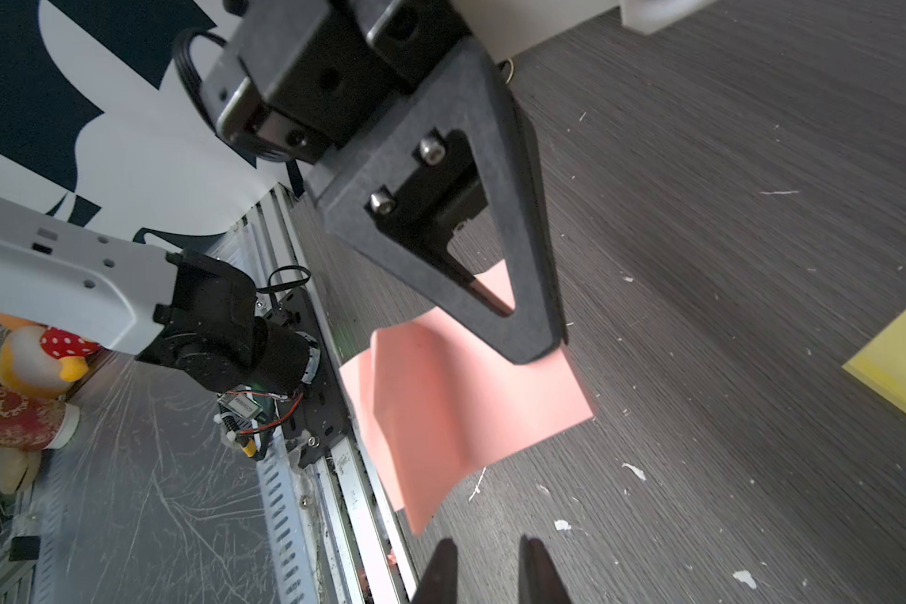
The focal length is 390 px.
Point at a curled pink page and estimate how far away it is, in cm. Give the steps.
Position in the image: (452, 409)
Opposite edges: (408, 322), (501, 458)
Apparent size = sqrt((501 - 408)**2 + (458 - 322)**2) = 165 px
Physical size ~ 5.2 cm
Depth = focal length * physical size / apparent size = 390 * 5.2 / 165 = 12.3 cm
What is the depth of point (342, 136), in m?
0.113
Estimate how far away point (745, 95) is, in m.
0.313
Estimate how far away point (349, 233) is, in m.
0.119
